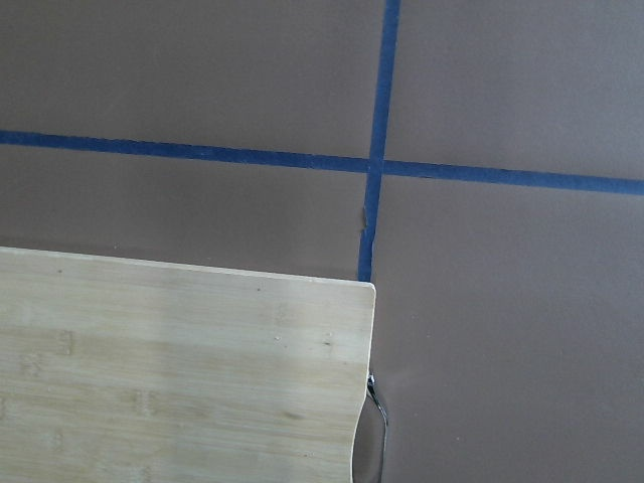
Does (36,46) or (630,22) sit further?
(36,46)

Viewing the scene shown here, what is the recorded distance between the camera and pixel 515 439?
335 millimetres

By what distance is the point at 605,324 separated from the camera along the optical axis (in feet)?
1.062

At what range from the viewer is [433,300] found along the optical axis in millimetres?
329

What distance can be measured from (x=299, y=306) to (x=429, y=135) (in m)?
0.147

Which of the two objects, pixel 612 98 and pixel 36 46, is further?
pixel 36 46

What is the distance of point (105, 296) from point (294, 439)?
16.7cm

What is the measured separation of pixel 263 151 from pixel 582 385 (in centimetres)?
28.0

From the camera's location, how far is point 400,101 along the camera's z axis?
31.7cm

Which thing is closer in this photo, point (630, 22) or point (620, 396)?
point (630, 22)

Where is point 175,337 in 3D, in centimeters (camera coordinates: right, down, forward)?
(-10.3, 6.9, 32.5)

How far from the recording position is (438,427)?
33.7 centimetres

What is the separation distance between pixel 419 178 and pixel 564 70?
11.8cm

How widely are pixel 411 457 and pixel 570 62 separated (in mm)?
297

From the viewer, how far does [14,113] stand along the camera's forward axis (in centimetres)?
33.4

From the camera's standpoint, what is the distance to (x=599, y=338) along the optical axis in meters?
0.325

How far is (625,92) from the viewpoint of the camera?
0.308 metres

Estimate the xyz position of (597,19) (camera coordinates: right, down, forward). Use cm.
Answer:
(18.1, -14.5, 30.5)

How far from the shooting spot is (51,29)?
0.327m

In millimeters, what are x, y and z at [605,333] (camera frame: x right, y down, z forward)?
(198, 66, 324)

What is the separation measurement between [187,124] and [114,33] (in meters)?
0.081
